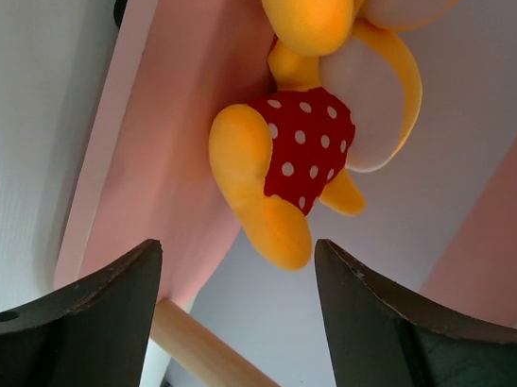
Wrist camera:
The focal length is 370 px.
1. Sorting by position in the frame with the lowest in the image listed first, which of the shelved polka-dot doll @ 308,148 or the pale wooden post @ 219,365 comes first?
the pale wooden post
2. Turn the picture upside down. Is the pale wooden post @ 219,365 now to the right or left of the shelved polka-dot doll @ 308,148?
right
3. Suppose the pale wooden post @ 219,365 was accidentally set down in the shelved polka-dot doll @ 308,148's spot. To return it, should it go left or right in this view?
left
